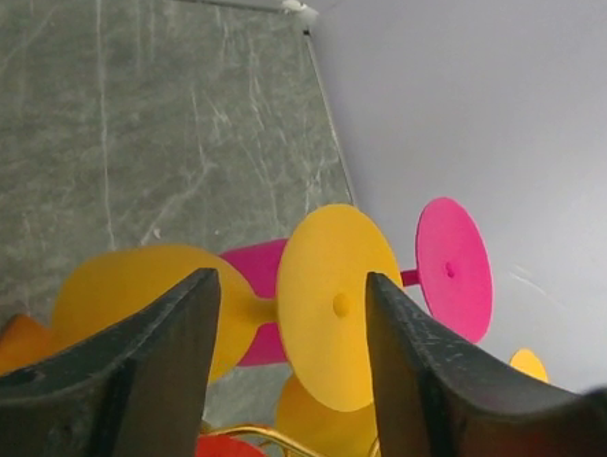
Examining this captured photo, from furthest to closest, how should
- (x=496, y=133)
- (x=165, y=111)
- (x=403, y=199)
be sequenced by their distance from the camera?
(x=403, y=199) > (x=496, y=133) > (x=165, y=111)

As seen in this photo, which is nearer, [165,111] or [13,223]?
[13,223]

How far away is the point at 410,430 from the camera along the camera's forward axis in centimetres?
9.3

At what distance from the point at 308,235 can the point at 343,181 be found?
0.609 metres

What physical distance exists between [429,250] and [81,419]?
0.678ft

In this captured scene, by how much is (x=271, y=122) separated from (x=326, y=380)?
21.76 inches

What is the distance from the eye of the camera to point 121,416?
0.267 feet

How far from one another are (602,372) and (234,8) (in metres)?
0.675

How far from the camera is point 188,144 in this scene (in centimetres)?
59.3

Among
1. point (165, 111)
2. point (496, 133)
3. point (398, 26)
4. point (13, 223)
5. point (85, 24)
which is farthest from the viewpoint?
point (398, 26)

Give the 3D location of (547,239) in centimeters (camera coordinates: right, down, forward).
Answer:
(32.1, 1.4, 69.9)

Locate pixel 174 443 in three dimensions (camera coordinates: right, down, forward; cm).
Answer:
(-2.7, 4.5, 11.3)

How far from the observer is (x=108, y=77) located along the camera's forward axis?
1.750ft

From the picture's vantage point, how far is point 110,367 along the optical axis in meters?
0.082

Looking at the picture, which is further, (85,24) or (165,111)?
(165,111)

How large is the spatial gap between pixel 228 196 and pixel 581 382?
0.530m

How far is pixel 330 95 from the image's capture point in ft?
2.743

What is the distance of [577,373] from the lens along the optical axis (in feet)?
2.347

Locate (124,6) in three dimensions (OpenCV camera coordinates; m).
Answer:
(-0.189, -0.234, 0.561)

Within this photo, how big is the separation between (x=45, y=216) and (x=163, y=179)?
13.0 cm

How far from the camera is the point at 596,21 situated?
60.8 cm

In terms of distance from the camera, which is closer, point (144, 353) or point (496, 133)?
point (144, 353)

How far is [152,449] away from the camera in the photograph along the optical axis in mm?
98
